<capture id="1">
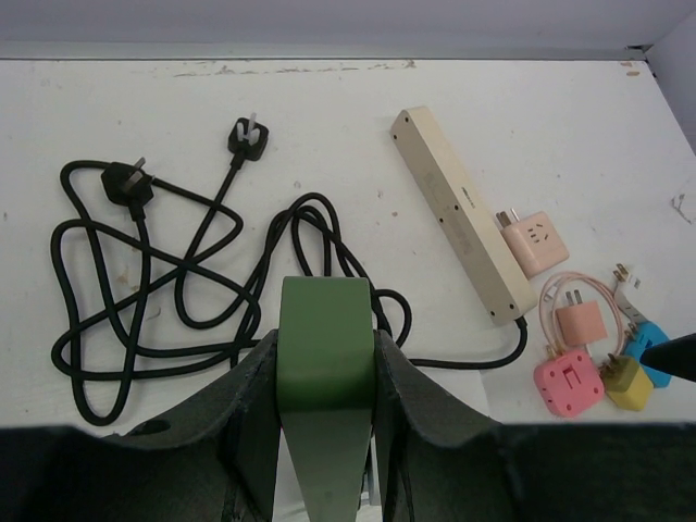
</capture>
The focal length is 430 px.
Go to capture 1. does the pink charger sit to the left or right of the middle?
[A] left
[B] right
[B] right
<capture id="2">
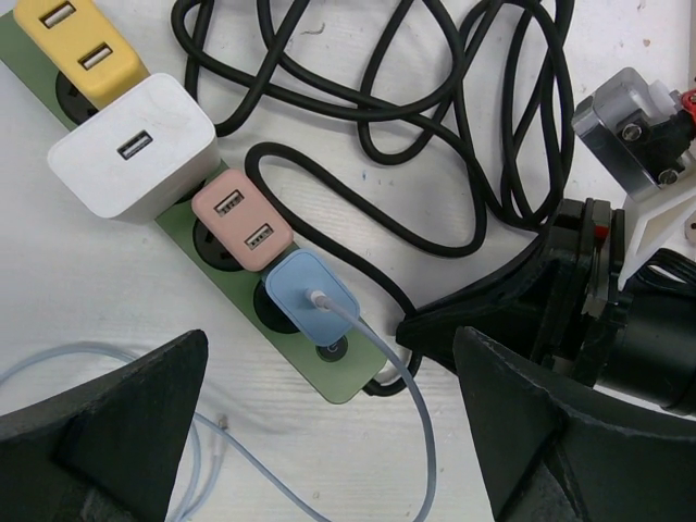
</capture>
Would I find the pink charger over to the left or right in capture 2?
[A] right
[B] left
[B] left
